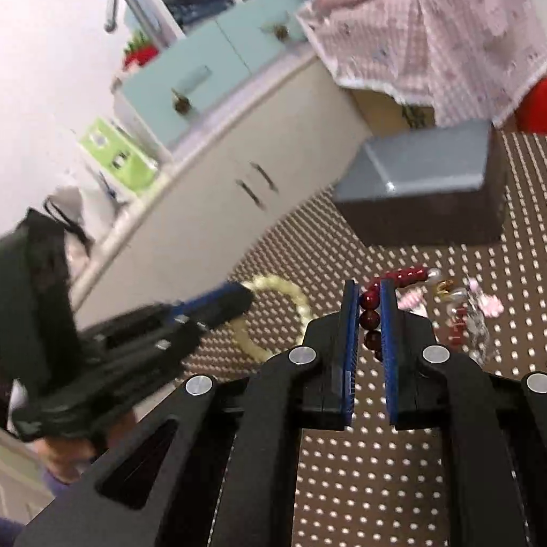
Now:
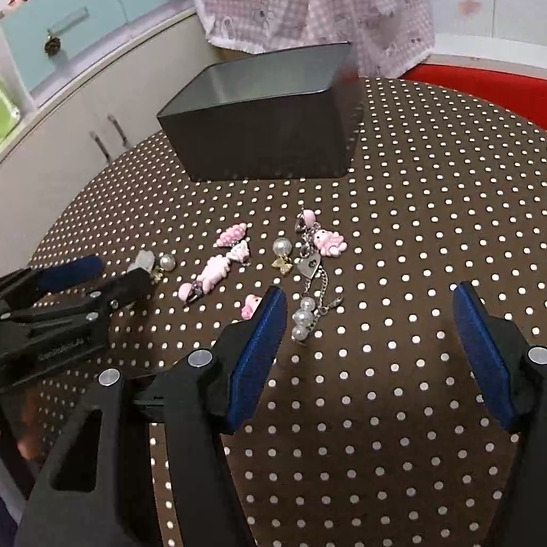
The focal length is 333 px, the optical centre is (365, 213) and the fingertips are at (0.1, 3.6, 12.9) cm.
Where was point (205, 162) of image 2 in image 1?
[377, 233]
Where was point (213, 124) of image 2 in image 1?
[383, 207]
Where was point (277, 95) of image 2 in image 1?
[438, 190]
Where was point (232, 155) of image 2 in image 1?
[401, 228]
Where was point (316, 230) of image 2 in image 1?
[479, 294]
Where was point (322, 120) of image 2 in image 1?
[478, 205]
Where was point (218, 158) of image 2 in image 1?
[389, 230]
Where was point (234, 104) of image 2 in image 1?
[402, 196]
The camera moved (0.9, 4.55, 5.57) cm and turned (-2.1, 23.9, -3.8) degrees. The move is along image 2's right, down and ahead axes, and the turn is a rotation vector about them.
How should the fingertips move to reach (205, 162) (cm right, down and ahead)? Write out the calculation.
In image 1: (377, 233)
Lens distortion: too large to triangulate
Depth ≈ 24.1 cm
Right of the camera ≈ -12.8 cm
Down from the camera ≈ -4.1 cm
From the fingertips = (right, down, depth) - fingertips = (-12.8, -4.1, 24.1) - (0.1, 3.6, 12.9) = (-12.9, -7.7, 11.2) cm
Between the fingers? no
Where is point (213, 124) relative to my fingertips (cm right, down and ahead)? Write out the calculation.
In image 1: (383, 207)
Lens distortion: too large to triangulate
Depth ≈ 21.0 cm
Right of the camera ≈ -10.7 cm
Down from the camera ≈ -6.3 cm
From the fingertips = (right, down, depth) - fingertips = (-10.7, -6.3, 21.0) - (0.1, 3.6, 12.9) = (-10.8, -9.9, 8.1) cm
Between the fingers? no
